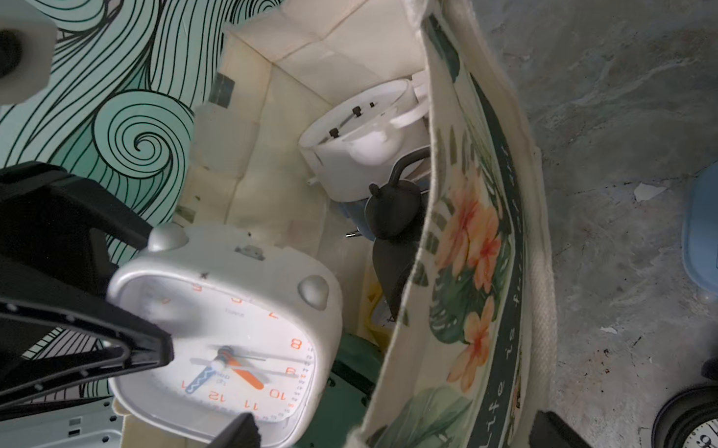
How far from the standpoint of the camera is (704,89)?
9.86 inches

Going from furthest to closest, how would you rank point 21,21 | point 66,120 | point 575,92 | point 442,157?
point 66,120 > point 575,92 > point 21,21 > point 442,157

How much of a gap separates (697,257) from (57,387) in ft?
1.18

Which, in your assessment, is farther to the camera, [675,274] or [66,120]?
[66,120]

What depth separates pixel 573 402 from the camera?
24.9cm

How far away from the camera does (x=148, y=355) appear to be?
14.5 cm

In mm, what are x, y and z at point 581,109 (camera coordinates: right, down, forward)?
(218, -105, 310)

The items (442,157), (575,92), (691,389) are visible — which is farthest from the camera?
(575,92)

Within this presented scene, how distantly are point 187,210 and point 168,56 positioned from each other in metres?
0.43

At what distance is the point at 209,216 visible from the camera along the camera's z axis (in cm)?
24.0

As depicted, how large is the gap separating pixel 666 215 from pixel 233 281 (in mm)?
317

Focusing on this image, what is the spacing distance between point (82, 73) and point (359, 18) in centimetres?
49.4

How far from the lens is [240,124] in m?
0.24

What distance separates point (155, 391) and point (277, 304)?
0.272 ft

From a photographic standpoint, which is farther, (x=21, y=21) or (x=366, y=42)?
(x=366, y=42)

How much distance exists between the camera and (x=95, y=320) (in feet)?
0.44

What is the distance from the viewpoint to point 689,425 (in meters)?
0.19

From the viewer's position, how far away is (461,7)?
4.92 inches

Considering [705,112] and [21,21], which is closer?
[21,21]

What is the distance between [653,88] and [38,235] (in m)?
0.44

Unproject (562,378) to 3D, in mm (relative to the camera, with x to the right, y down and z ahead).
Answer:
(173, 123, 259)

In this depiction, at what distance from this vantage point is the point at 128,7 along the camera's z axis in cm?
51.0

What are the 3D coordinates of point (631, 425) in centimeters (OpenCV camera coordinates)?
(20.6, 14.2, 22.3)
